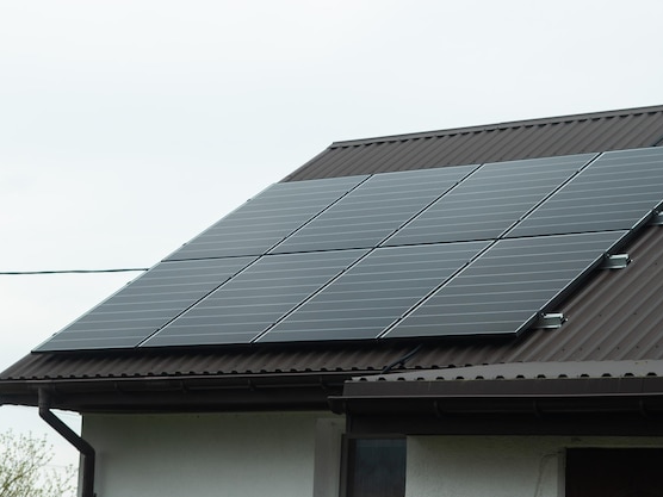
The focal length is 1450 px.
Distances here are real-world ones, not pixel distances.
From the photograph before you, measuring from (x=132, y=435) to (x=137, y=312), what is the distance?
132cm

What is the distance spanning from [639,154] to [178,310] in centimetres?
518

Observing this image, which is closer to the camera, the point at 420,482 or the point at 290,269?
the point at 420,482

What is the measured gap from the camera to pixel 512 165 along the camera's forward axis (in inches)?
642

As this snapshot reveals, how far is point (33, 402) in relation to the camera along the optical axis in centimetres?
1464

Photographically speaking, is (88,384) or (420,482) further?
(88,384)

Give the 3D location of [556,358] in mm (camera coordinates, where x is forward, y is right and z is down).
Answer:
(11841, 1839, 898)

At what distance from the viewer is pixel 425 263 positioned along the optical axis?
14022mm

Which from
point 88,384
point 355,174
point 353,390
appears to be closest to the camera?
point 353,390

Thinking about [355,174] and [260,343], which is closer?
[260,343]

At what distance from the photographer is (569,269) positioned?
42.7 ft

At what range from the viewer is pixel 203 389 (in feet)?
43.8

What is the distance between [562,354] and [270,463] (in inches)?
123

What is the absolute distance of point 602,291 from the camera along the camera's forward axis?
12.9 m

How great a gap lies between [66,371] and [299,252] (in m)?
2.72

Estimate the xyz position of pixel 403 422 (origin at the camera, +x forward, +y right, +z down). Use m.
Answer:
(11.59, 0.58, 1.39)

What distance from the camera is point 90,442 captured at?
1482 centimetres

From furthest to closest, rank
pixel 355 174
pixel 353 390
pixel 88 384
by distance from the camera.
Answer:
pixel 355 174 > pixel 88 384 > pixel 353 390

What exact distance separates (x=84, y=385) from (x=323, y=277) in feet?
8.44

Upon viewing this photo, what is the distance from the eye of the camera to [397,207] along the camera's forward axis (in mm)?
15843

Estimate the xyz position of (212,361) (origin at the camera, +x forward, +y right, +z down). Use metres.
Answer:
(13.71, -1.12, 1.07)

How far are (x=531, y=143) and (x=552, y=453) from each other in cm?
692

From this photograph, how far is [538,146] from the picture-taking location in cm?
1728
